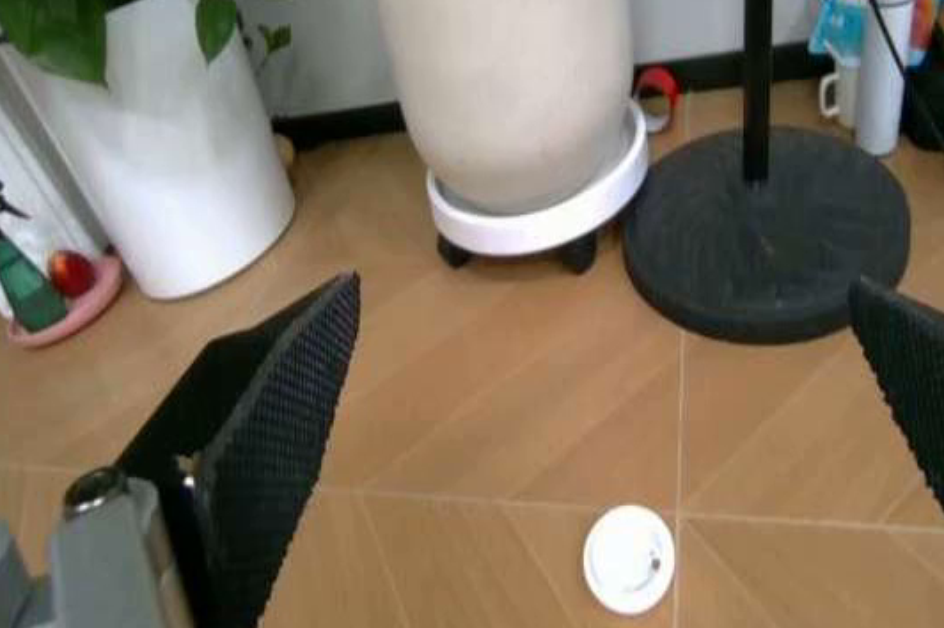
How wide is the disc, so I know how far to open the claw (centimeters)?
10
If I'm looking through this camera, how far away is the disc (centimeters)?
61
